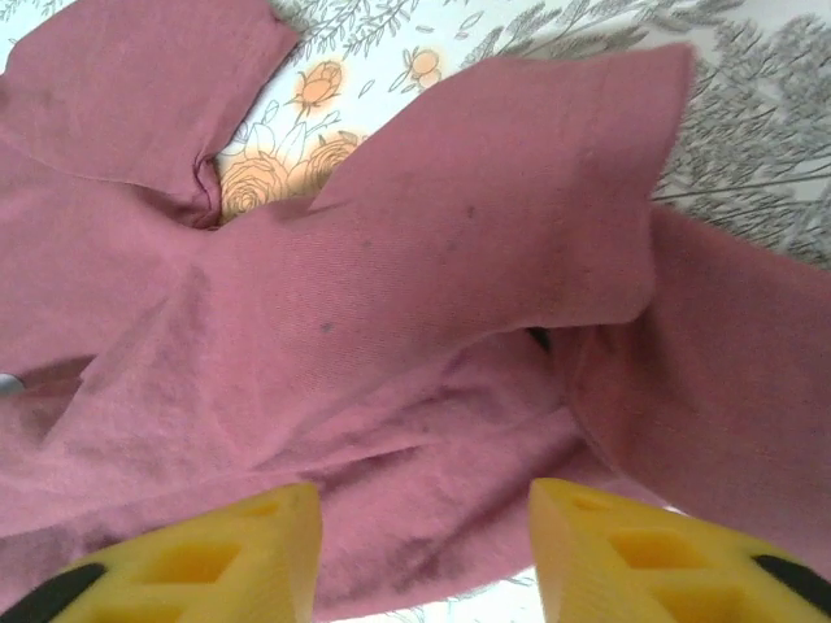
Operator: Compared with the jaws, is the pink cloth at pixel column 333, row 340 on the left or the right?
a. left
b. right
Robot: a
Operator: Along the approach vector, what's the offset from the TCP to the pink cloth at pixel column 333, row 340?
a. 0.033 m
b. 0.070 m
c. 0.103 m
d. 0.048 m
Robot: d
